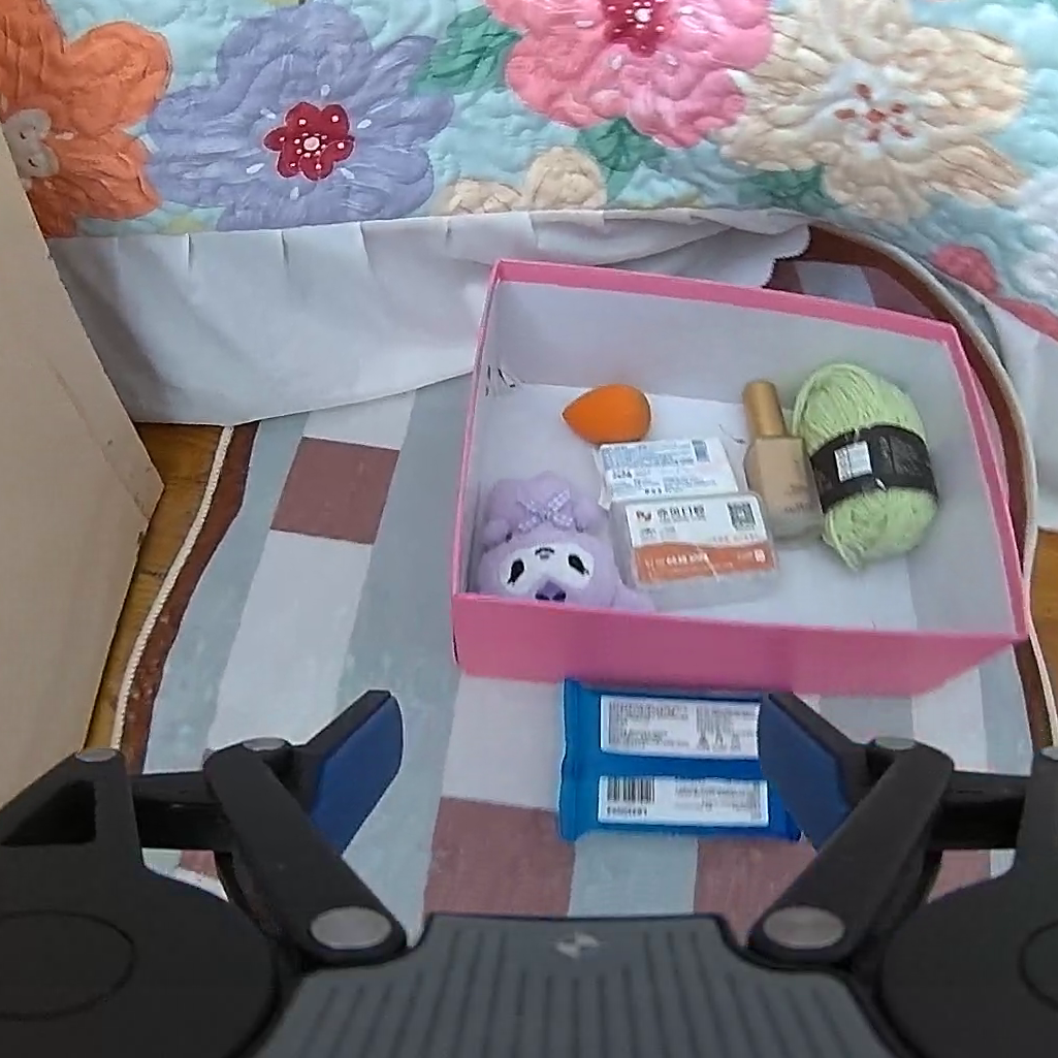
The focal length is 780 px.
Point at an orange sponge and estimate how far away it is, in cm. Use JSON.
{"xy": [608, 411], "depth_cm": 46.0}
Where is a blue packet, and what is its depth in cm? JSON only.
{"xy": [673, 767], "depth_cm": 37.9}
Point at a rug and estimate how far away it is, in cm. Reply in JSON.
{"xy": [349, 549], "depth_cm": 43.7}
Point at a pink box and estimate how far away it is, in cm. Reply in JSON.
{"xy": [729, 654], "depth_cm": 35.9}
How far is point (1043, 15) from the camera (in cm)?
23.8
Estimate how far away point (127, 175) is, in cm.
31.9
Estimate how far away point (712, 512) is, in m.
0.43
